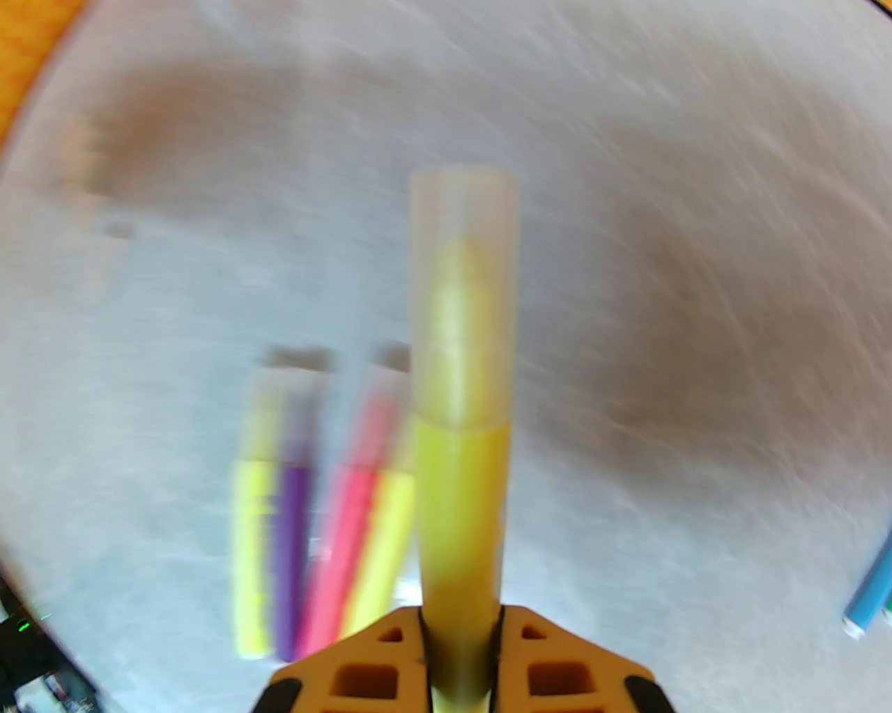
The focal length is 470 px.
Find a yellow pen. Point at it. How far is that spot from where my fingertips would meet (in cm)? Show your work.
Where the fingertips would meet: pixel (460, 616), depth ≈ 9.0 cm
Yellow pen: pixel (463, 209), depth ≈ 15.8 cm
Ahead = object depth − fingertip depth = 15.8 − 9.0 = 6.8 cm
Right of the fingertips ≈ 0.2 cm
Down from the fingertips ≈ -11.1 cm
Total distance = √(ahead² + right² + down²) = √(6.8² + 0.2² + (-11.1)²) = 13.0 cm
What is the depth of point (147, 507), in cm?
19.0
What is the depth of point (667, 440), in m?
0.15
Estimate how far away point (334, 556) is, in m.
0.16
